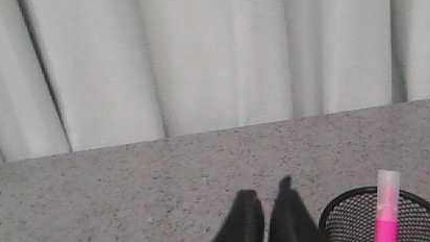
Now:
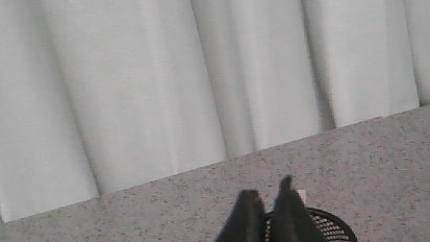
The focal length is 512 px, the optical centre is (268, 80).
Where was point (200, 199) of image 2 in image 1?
[267, 156]
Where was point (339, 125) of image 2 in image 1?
[412, 98]
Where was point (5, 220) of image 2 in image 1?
[75, 149]
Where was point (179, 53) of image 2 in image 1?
[265, 5]
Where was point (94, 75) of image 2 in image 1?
[174, 16]
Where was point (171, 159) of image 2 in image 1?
[239, 110]
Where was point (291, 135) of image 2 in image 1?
[361, 102]
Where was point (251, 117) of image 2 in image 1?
[324, 79]
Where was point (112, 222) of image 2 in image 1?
[179, 166]
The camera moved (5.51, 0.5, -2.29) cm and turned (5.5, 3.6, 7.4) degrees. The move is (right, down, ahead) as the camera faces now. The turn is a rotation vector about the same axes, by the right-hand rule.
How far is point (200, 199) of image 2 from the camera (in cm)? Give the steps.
Same point in image 1: (267, 156)
Lens distortion: small
Corrected for the turn = (267, 156) rotated by (-5.5, -3.6, -7.4) degrees = (248, 209)
Disparity in x = 248 - 200 = 48 px
Pixels from centre = 248 - 268 = -20 px
Depth = (focal length · move right - pixels from centre · move ahead) / disparity = (512 · 5.51 - (-20) · (-2.29)) / 48 = (2821.12 - 45.8) / 48 = 2775.32 / 48 = 57.8 cm
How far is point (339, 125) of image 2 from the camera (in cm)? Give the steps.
Same point in image 1: (412, 98)
Lens distortion: small
Corrected for the turn = (412, 98) rotated by (-5.5, -3.6, -7.4) degrees = (383, 130)
Disparity in x = 383 - 339 = 44 px
Pixels from centre = 383 - 268 = 115 px
Depth = (focal length · move right - pixels from centre · move ahead) / disparity = (512 · 5.51 - 115 · (-2.29)) / 44 = (2821.12 - (-263.35)) / 44 = 3084.47 / 44 = 70.1 cm
